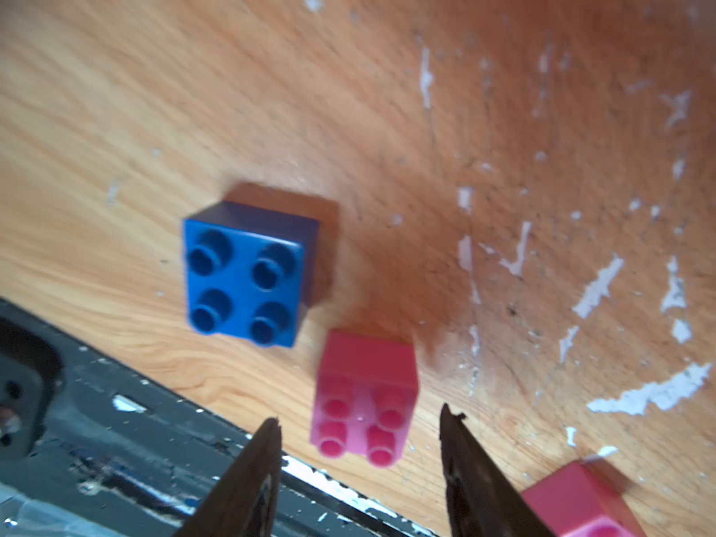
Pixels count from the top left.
Q: For the blue brick at pixel (249, 247) to be kept by the crop, which half of the frame should be trimmed off, left or right?
A: right
Q: Which way in the image should the pink lego brick at pixel (368, 370) be dragged so it ends up nearer the blue brick at pixel (249, 247), right or left?
A: left
